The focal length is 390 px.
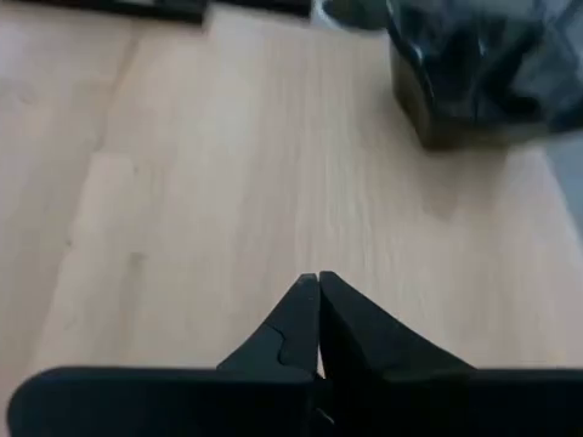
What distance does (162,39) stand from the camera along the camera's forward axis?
443 millimetres

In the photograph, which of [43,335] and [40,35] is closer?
[43,335]

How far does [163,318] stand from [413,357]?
0.247m

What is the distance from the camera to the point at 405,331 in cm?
7.1

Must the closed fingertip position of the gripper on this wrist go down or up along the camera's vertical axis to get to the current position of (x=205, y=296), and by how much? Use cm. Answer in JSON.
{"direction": "down", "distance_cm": 4.0}

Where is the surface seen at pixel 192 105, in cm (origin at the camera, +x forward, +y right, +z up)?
(39.6, -10.1, 11.6)

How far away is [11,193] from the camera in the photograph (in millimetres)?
304

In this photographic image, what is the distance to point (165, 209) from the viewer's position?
32.5 centimetres

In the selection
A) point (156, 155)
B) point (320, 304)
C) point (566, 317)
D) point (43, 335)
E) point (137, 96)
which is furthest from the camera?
point (137, 96)

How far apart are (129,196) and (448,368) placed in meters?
0.314

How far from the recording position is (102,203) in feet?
1.037

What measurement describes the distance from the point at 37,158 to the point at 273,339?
0.345 m

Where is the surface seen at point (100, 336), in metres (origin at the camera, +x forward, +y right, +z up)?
(0.261, -0.131, -0.081)

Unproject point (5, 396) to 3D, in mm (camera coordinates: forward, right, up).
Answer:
(231, -176, -110)

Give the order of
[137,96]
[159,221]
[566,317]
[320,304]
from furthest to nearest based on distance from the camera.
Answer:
[137,96], [159,221], [566,317], [320,304]

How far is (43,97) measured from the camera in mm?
364

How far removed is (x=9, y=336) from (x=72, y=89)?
0.244 metres

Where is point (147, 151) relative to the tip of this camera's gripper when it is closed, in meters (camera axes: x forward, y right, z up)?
(0.245, -0.138, 0.081)

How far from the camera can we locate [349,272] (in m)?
0.118

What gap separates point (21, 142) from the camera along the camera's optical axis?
33.2 centimetres

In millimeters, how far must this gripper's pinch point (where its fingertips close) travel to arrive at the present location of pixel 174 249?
221

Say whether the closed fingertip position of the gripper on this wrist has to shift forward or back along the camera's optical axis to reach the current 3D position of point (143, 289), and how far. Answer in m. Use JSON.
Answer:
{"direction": "forward", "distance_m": 0.175}

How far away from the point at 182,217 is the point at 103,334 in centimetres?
10.8

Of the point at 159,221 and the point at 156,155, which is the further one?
the point at 156,155

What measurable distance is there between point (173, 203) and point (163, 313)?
9.7cm

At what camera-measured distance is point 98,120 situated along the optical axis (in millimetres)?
362

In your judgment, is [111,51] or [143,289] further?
[111,51]
